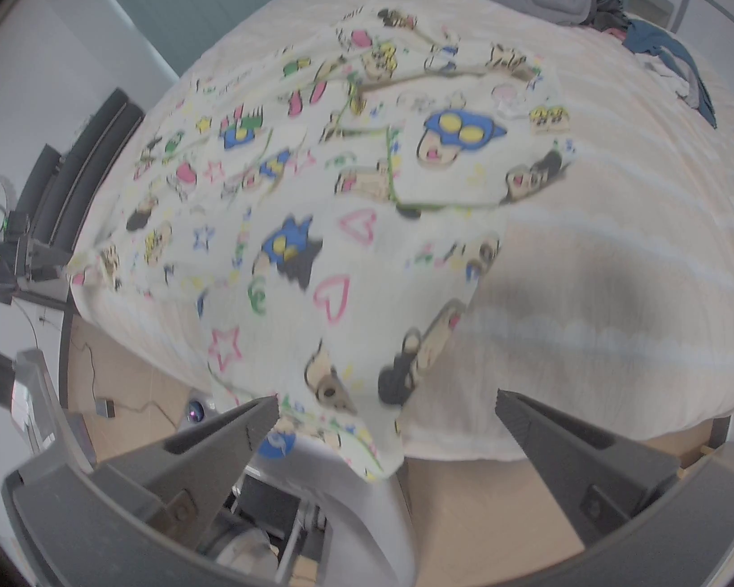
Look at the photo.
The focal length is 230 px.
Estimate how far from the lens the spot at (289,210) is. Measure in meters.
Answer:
Approximately 0.145 meters.
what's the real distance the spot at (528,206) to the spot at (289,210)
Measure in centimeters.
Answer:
Approximately 15.9 centimeters.
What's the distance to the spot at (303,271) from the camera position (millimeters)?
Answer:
The spot at (303,271) sits about 128 millimeters away.
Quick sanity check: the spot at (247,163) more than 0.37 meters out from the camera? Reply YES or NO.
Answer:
NO.
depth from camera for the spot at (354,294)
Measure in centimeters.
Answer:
Looks like 11.7 centimeters.
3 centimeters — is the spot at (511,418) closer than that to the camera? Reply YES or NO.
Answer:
NO.
